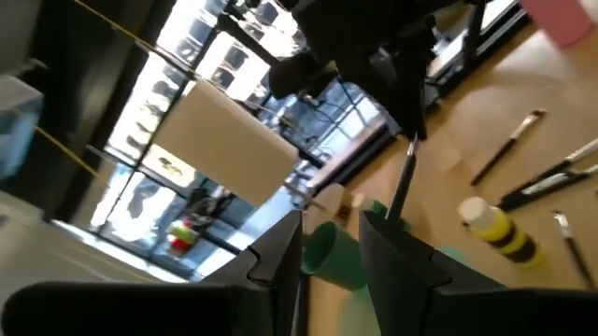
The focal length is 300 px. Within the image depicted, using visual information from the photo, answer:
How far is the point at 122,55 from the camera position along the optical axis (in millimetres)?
3127

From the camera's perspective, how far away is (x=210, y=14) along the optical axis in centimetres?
307.4

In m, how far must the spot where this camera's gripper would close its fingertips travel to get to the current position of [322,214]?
0.591

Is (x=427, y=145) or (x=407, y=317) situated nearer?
(x=407, y=317)

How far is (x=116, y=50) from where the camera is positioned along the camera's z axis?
3099 millimetres

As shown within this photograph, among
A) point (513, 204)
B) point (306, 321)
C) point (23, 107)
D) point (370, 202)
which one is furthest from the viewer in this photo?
point (23, 107)

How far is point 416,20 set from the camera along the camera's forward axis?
19.0 cm

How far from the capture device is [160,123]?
11.933 feet

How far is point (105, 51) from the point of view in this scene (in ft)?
10.170

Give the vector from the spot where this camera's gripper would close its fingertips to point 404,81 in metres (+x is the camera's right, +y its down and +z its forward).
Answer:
(0.063, -0.083, 0.107)

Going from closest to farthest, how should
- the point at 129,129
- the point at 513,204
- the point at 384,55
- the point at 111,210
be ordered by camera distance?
the point at 384,55 → the point at 513,204 → the point at 129,129 → the point at 111,210

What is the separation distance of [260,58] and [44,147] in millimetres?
3753

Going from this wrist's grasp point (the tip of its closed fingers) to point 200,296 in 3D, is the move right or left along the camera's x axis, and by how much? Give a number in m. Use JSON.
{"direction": "left", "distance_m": 0.022}

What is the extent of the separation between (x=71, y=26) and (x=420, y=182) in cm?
379.1

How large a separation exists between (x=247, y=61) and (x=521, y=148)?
323.3 centimetres

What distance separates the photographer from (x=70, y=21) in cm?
295.5

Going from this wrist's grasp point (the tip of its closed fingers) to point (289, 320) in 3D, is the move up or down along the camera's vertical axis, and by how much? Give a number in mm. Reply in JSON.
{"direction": "down", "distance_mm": 20}

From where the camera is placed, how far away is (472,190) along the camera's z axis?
0.431 metres

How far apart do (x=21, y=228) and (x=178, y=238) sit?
2.787 meters

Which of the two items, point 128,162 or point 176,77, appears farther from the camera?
point 128,162

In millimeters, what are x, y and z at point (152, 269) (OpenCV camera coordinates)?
(-2270, 1496, 4575)

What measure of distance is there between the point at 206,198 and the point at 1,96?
208.2 centimetres

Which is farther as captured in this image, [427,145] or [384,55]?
[427,145]

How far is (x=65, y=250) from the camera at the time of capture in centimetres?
394.5

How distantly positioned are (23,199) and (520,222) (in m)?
5.223

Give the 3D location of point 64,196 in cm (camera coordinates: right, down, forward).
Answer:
(-321.2, 34.4, 405.7)

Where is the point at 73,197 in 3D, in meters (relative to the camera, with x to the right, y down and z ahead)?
(-3.106, 0.358, 4.070)
